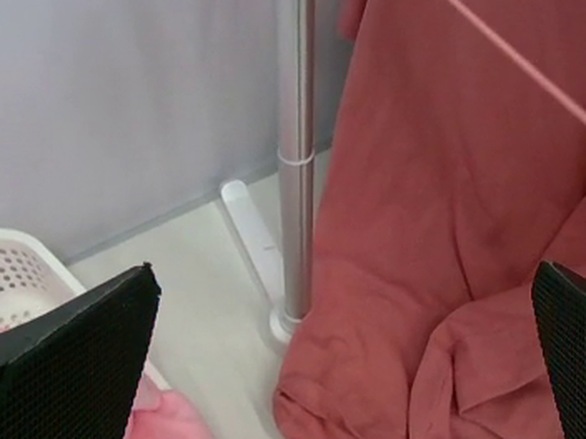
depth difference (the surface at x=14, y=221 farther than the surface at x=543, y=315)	50.1 cm.
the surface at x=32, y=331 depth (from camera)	10.8 cm.
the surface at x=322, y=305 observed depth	60.5 cm.
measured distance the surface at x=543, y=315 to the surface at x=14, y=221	59.5 cm.
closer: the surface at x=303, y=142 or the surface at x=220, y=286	The surface at x=303, y=142.
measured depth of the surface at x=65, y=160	61.9 cm.
